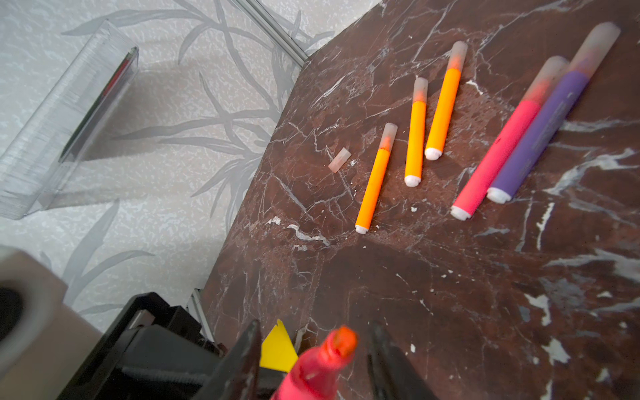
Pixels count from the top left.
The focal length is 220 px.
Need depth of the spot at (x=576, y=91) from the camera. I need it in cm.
15.8 cm
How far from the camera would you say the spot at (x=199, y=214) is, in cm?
61.5 cm
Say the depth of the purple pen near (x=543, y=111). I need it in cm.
16.4 cm
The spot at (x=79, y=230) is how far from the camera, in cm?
48.5 cm
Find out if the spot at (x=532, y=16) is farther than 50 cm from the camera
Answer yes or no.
no
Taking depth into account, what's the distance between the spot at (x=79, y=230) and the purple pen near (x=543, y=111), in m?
0.754 m
